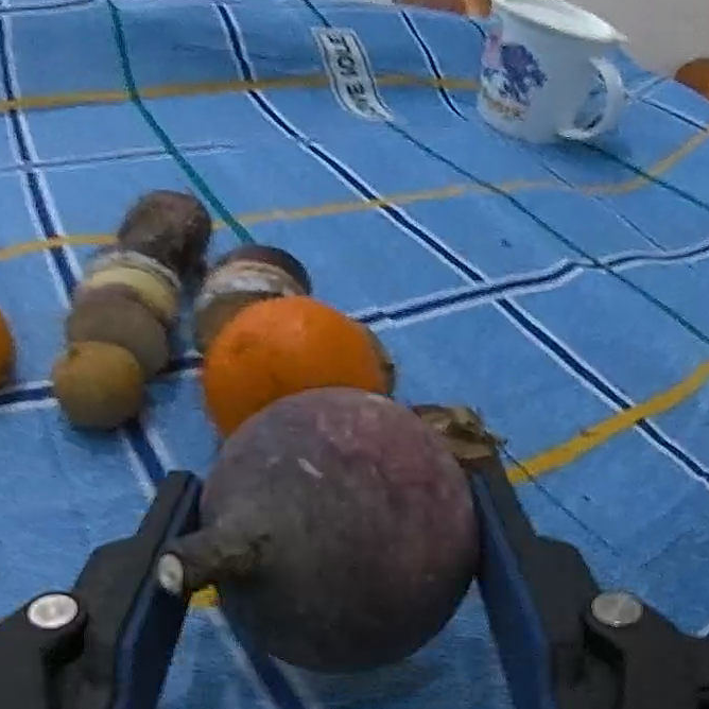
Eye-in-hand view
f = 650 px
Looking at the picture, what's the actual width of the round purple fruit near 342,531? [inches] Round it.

2 inches

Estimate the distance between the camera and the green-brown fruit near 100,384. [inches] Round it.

7 inches

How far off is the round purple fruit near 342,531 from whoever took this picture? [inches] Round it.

4 inches

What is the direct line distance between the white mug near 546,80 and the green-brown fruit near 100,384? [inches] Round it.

15 inches

